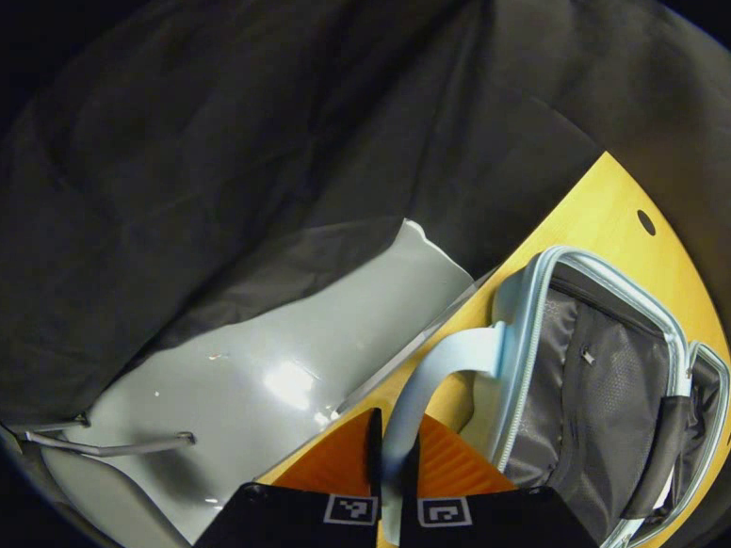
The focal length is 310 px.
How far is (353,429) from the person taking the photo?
0.111m

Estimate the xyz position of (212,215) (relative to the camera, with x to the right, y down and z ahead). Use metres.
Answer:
(-0.245, -0.109, 0.430)

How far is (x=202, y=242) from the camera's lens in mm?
459

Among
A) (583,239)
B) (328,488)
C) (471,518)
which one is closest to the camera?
(471,518)

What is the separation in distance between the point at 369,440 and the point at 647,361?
262mm

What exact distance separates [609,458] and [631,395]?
6.5 centimetres

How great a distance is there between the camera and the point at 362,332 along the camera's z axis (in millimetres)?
882

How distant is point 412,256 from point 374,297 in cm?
21.2

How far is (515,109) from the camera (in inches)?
19.60

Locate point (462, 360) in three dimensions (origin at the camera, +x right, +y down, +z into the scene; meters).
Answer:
(0.049, 0.050, 0.142)

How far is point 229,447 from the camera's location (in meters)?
0.674

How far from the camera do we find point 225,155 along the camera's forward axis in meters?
0.355

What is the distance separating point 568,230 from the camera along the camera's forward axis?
0.273 metres

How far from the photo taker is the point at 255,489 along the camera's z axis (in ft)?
0.201

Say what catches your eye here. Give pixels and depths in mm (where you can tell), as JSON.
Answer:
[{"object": "thin metal bar", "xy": [138, 448]}, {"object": "wooden table", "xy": [609, 225], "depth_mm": 299}, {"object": "small pale blue suitcase", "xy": [599, 376], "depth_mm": 166}]

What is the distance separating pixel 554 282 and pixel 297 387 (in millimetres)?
777

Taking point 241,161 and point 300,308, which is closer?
point 241,161

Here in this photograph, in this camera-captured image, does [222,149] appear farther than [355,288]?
No
